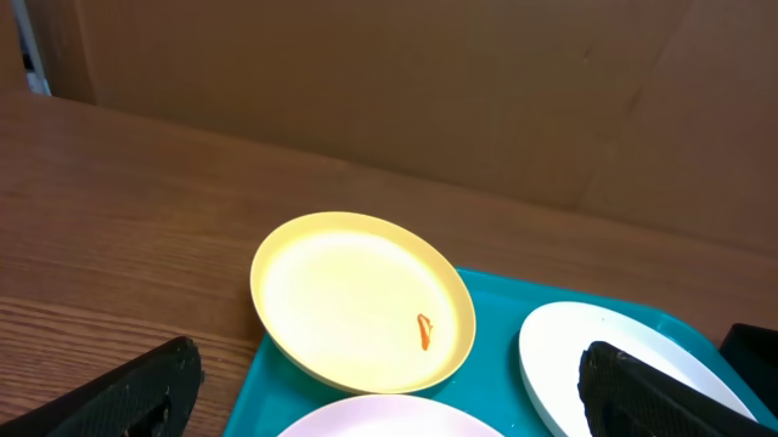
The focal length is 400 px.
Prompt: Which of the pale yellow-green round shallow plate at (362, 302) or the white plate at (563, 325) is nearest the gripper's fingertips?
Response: the pale yellow-green round shallow plate

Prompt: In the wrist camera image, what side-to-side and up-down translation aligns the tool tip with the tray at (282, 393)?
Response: left: 70 millimetres and down: 144 millimetres

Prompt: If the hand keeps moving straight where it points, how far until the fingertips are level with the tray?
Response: 110 millimetres

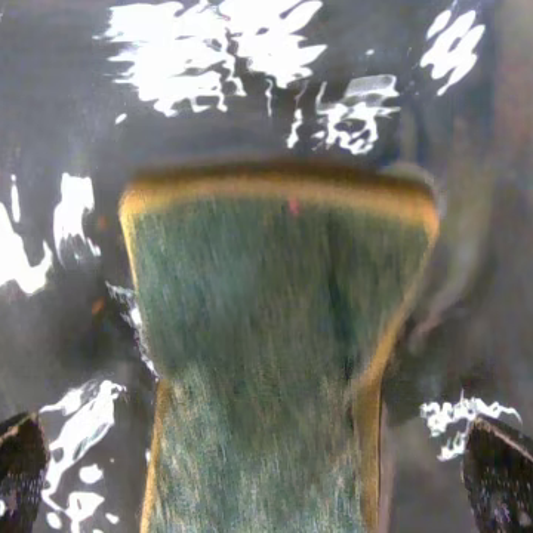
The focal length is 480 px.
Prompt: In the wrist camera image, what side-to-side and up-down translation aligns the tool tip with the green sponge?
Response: right: 5 millimetres and up: 37 millimetres

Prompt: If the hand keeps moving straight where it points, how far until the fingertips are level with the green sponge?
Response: 10 millimetres

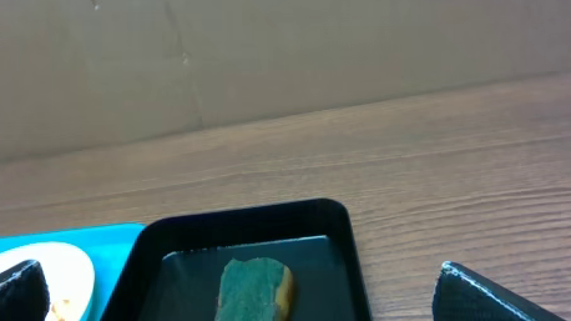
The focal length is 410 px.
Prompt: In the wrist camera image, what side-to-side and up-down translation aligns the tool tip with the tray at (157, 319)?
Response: left: 66 millimetres and down: 197 millimetres

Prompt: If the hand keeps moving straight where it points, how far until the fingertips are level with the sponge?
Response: 155 millimetres

